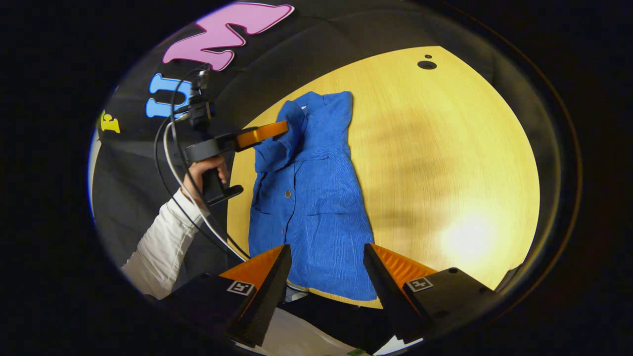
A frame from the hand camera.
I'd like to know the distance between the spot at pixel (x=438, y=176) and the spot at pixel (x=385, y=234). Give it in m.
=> 0.149 m
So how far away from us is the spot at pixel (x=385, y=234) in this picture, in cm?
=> 25.3 cm
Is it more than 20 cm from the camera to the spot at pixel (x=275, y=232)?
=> Yes
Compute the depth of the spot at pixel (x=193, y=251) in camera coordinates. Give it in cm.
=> 78.3 cm
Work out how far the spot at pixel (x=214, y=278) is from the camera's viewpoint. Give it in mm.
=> 63 mm
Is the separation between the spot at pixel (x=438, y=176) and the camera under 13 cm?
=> No
